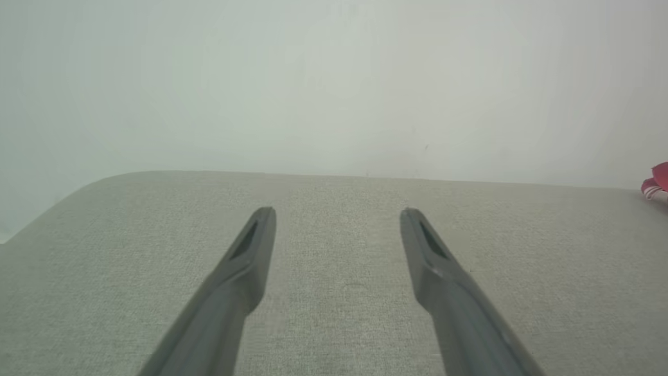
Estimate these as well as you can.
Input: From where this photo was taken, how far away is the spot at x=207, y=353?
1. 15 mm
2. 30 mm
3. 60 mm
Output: 3
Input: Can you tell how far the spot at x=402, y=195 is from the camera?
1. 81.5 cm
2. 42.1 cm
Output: 2
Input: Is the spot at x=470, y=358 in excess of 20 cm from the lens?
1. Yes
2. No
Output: 2
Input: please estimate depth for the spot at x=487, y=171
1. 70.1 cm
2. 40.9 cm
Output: 1
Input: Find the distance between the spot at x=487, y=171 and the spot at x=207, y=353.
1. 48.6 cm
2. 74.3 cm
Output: 2
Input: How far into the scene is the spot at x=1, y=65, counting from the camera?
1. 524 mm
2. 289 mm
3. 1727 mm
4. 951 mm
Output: 1
